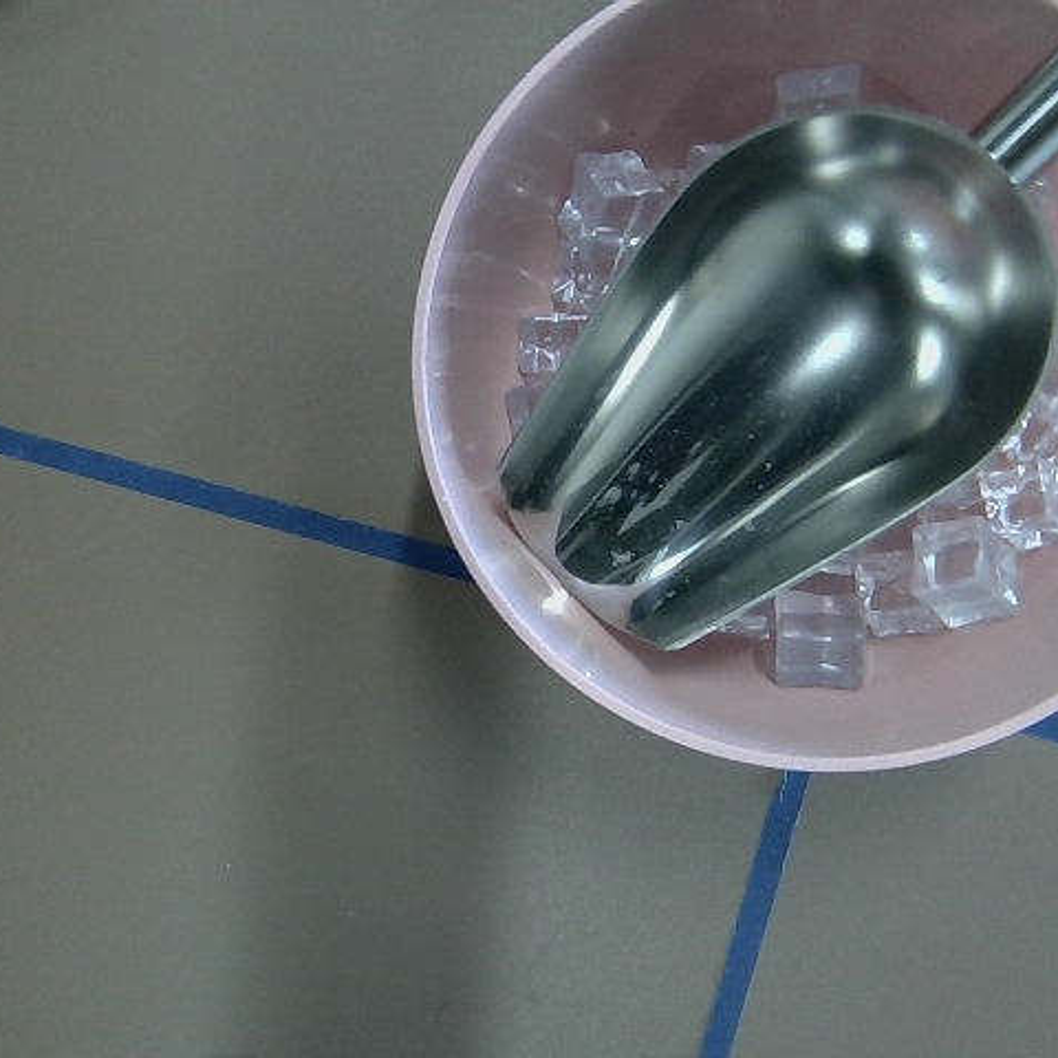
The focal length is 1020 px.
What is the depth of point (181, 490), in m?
0.36
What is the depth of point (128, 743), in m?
0.36
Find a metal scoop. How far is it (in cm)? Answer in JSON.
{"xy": [823, 336], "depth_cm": 24.7}
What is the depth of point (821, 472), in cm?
25.7
